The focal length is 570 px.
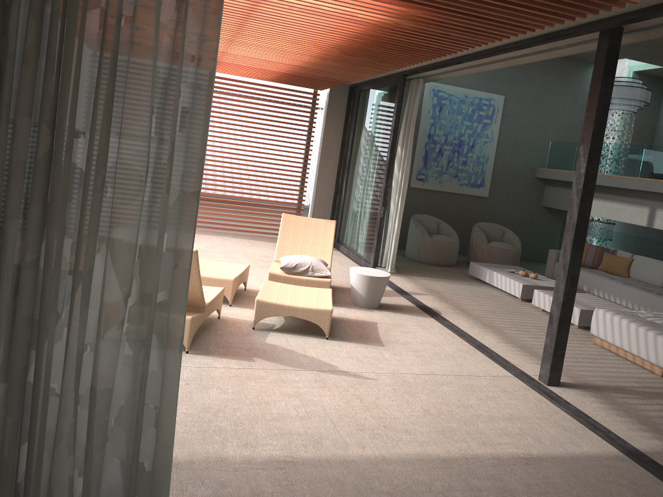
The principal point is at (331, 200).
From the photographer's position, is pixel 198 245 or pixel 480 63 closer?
pixel 480 63

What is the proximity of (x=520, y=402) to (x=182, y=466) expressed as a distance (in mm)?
2640

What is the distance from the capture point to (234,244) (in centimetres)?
919

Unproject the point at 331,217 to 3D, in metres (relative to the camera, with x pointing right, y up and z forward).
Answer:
(-0.01, -0.31, 10.77)

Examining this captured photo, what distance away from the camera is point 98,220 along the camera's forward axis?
179 centimetres

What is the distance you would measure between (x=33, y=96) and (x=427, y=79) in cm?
738

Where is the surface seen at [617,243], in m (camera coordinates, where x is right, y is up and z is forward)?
(5.27, -0.80, 10.55)

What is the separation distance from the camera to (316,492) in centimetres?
282

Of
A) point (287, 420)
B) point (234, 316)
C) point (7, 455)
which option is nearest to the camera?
point (7, 455)

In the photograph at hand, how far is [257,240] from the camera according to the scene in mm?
9940

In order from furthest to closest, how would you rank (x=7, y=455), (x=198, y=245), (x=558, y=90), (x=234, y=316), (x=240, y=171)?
(x=240, y=171) > (x=558, y=90) > (x=198, y=245) > (x=234, y=316) > (x=7, y=455)

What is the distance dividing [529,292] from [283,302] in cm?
421

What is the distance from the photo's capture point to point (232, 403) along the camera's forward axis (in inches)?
143

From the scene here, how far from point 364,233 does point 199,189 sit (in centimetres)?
719

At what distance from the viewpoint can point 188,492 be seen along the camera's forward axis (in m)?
2.67

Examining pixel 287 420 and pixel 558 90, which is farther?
pixel 558 90

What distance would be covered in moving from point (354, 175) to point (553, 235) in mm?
5075

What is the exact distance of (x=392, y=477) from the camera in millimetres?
3041

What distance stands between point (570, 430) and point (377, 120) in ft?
19.2

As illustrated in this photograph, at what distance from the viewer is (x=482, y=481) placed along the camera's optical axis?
3.14 metres

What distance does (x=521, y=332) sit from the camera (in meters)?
6.29

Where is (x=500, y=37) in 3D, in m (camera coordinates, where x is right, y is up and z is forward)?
(1.36, 1.31, 4.62)

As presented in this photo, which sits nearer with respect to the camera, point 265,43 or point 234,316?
point 234,316
